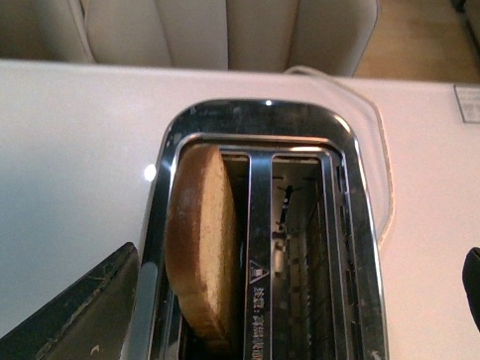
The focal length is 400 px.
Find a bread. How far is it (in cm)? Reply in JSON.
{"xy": [203, 246], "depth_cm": 22.0}
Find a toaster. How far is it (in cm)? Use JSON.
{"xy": [357, 257], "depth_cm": 25.8}
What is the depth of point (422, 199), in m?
0.51
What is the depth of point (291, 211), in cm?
38.4
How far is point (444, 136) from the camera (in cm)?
56.5
